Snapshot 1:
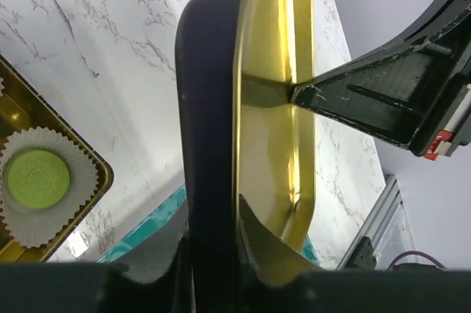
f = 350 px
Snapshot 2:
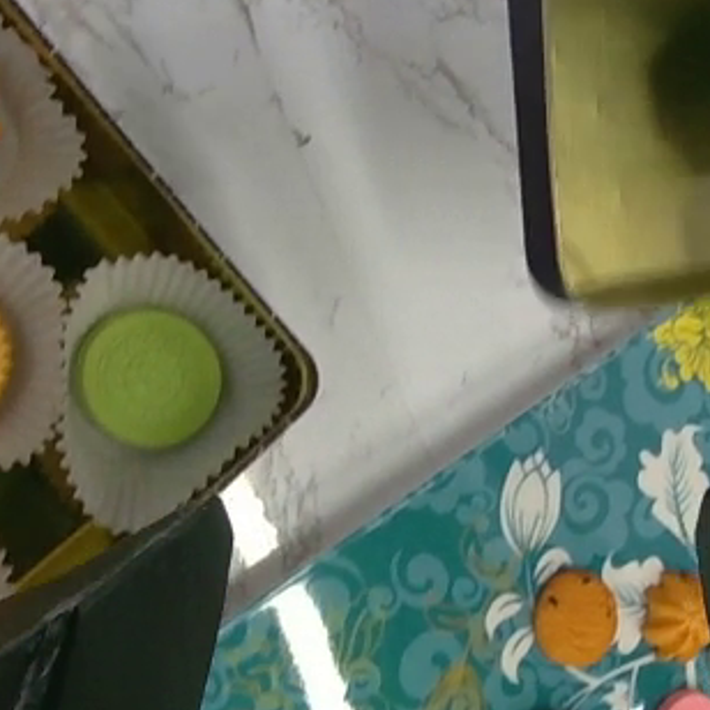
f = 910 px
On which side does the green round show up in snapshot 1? left
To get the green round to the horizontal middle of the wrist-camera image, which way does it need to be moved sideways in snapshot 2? right
